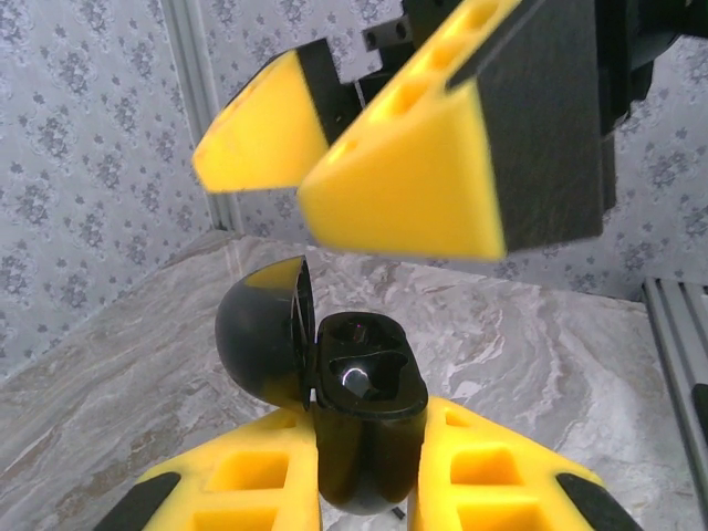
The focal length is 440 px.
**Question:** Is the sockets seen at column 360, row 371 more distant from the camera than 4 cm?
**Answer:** yep

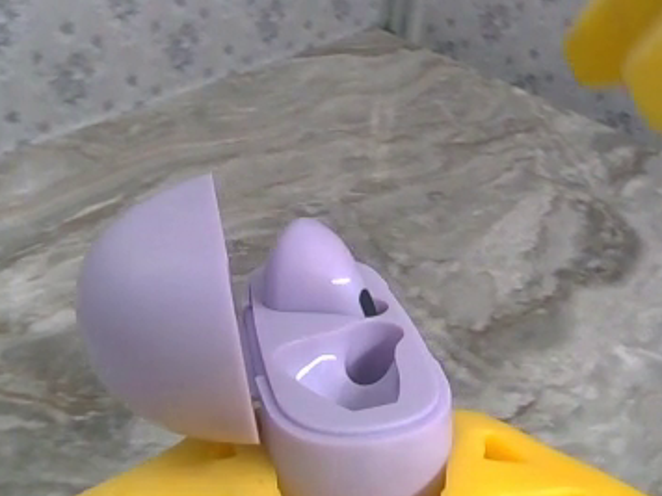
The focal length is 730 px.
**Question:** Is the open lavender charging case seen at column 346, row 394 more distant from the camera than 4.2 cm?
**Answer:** yep

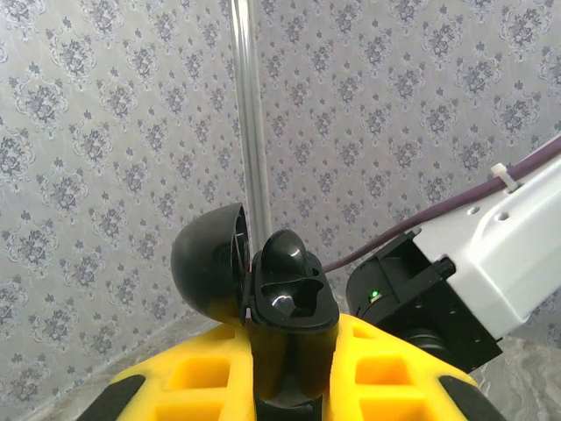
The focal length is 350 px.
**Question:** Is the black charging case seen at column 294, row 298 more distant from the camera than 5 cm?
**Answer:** yep

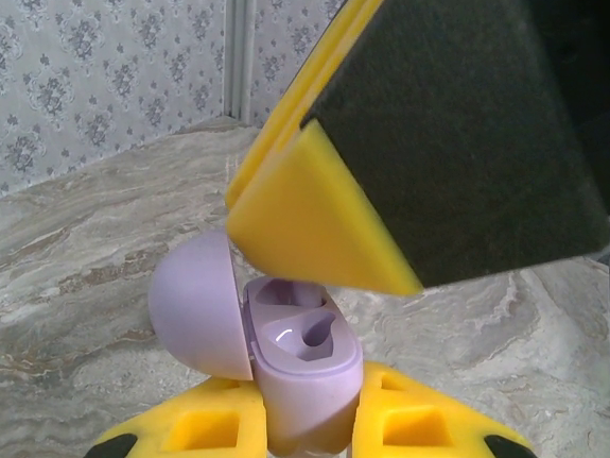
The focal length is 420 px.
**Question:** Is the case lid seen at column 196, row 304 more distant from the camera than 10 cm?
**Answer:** nope

